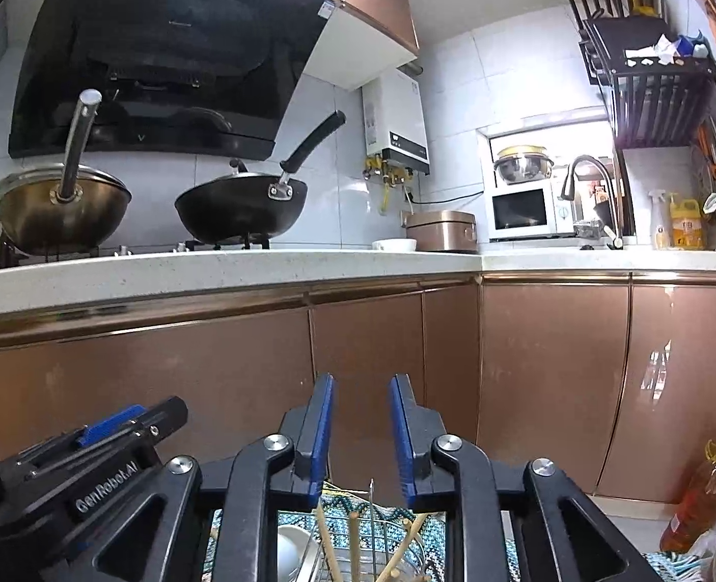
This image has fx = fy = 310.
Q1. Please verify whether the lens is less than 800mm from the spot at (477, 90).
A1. no

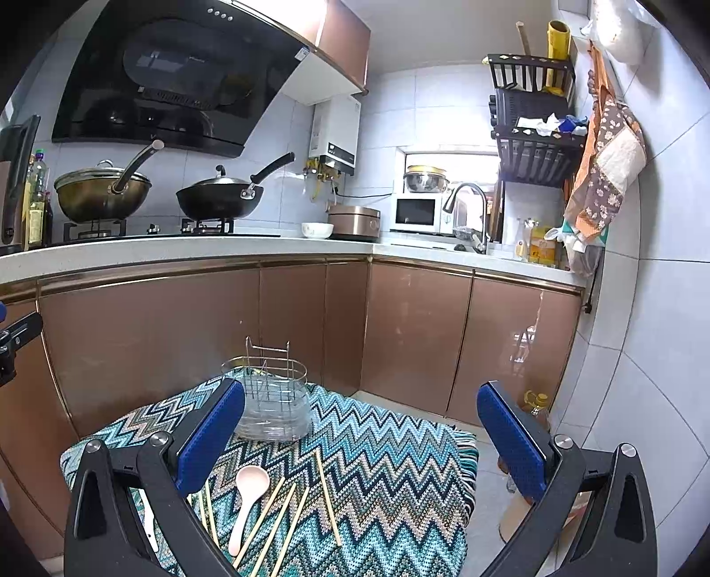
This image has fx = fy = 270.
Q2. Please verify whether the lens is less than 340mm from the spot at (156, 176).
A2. no

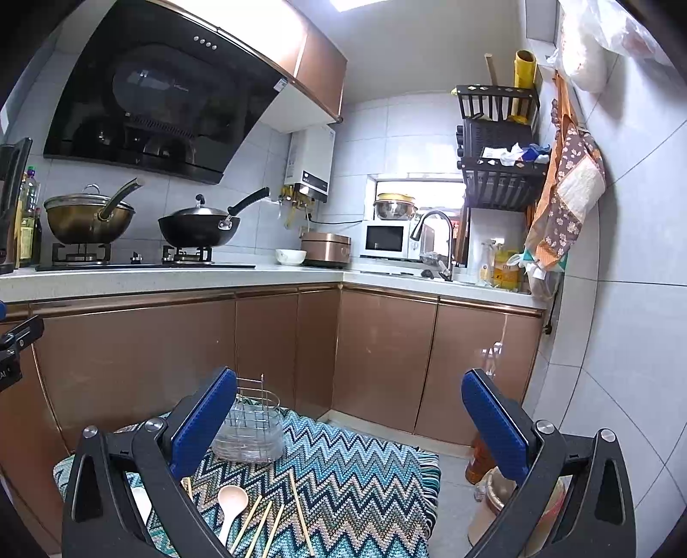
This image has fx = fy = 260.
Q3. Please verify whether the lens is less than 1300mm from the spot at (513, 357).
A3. yes

